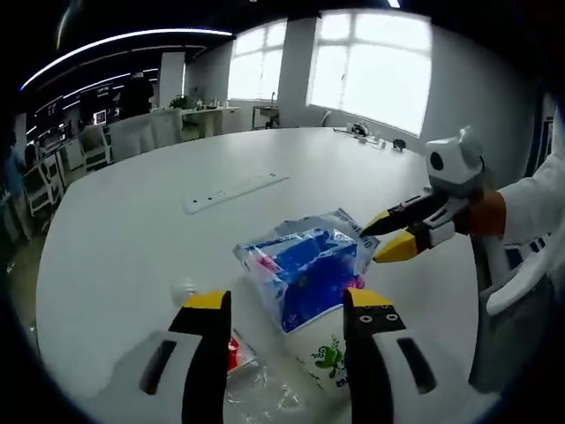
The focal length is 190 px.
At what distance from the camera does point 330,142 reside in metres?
1.000

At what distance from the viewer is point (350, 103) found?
2.192 meters

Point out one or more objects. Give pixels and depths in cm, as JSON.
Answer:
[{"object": "white table", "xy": [132, 238], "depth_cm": 25.0}, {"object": "white power strip", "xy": [235, 192], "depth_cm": 41.9}]

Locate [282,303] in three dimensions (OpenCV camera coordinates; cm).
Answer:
(-0.5, 7.9, 14.3)

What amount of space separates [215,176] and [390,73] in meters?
2.475

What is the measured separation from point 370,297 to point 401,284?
21.0 cm

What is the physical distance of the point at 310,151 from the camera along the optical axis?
77.3cm

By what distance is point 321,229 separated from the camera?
26.3 cm

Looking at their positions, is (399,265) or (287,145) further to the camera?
(287,145)

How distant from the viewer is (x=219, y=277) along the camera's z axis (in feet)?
0.746

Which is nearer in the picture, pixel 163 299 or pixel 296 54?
pixel 163 299

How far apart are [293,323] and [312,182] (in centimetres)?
40.5

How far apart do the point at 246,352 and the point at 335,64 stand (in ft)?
9.921

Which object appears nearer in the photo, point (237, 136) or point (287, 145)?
point (287, 145)

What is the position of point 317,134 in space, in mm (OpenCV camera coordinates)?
(199, -503, 1167)

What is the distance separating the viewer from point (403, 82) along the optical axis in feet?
5.099

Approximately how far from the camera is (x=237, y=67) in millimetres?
3283

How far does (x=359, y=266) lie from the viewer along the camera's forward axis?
0.254 meters
